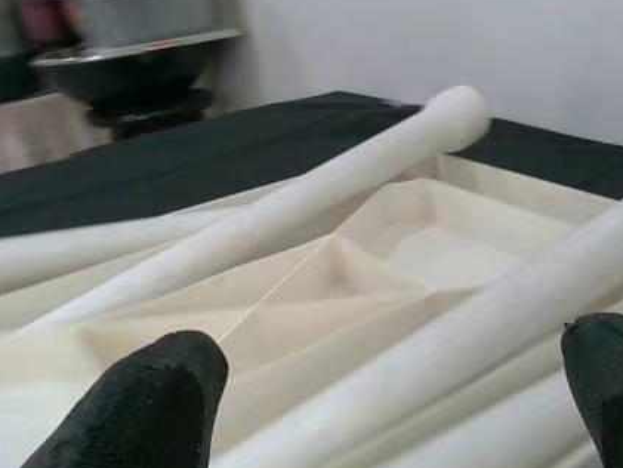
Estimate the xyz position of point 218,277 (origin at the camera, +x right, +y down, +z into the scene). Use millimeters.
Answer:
(-53, 26, 350)

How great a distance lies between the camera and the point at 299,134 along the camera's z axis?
2.618 feet

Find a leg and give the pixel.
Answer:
(502,313)

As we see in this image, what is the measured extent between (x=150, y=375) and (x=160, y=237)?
0.34 m

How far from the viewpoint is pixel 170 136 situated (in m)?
0.86

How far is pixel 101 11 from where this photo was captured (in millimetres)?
1106

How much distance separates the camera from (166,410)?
0.257 ft

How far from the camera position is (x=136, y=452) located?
0.228ft

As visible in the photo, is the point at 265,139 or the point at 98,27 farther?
the point at 98,27

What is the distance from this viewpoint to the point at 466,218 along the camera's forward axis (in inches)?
17.40

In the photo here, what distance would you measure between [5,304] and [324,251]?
18.9 centimetres

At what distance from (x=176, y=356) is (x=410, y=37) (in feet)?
2.81

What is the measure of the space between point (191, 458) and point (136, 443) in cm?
1.5

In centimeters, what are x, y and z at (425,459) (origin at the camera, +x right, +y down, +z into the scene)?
(3.4, 6.8, 17.4)

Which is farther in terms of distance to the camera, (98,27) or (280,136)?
(98,27)

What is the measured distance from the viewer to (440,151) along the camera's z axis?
474 mm

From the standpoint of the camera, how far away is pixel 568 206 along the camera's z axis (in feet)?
1.30

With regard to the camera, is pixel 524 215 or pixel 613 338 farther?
pixel 524 215
